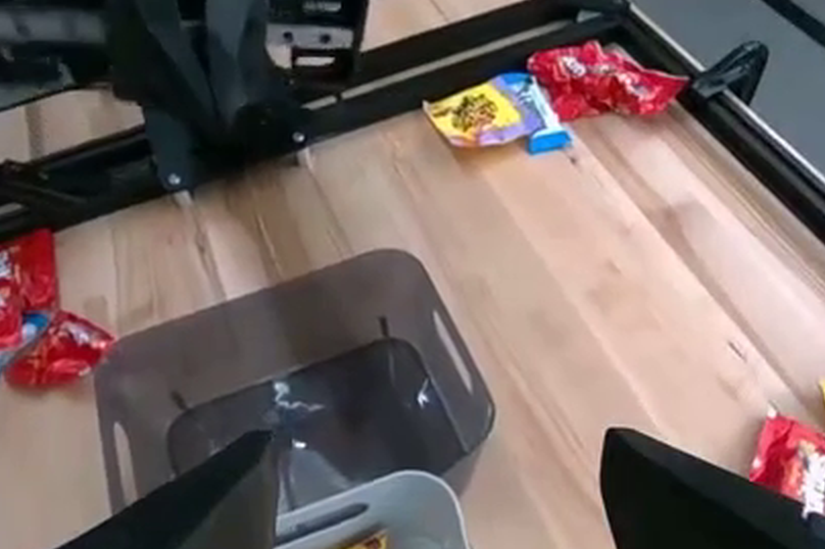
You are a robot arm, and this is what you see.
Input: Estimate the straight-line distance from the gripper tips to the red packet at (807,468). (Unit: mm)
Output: I'd put it at 350 millimeters.
